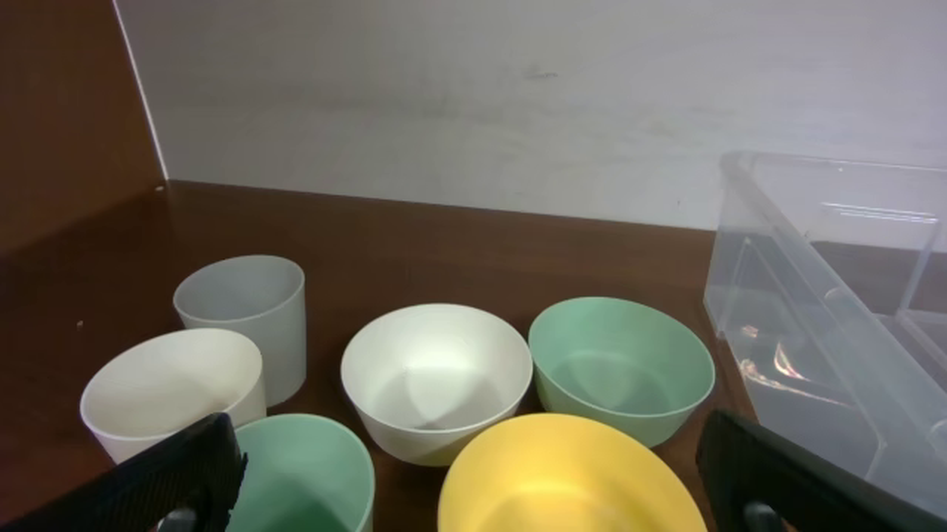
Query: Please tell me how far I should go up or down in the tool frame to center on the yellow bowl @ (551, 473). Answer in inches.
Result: down: 5.8 inches
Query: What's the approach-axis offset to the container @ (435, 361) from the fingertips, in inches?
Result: 8.6 inches
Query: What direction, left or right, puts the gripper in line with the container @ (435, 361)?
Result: left
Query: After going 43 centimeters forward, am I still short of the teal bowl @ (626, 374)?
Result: no
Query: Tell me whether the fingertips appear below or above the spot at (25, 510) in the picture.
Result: above
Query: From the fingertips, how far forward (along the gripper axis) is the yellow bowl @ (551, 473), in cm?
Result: 11.8 centimeters
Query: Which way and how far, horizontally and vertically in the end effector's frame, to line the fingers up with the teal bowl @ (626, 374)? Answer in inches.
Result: right: 4.5 inches and down: 6.3 inches
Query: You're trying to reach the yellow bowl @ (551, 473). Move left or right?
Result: right
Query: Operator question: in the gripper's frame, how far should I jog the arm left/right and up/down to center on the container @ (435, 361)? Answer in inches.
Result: left: 1.2 inches and down: 5.8 inches
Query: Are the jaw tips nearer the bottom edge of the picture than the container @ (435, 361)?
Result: yes
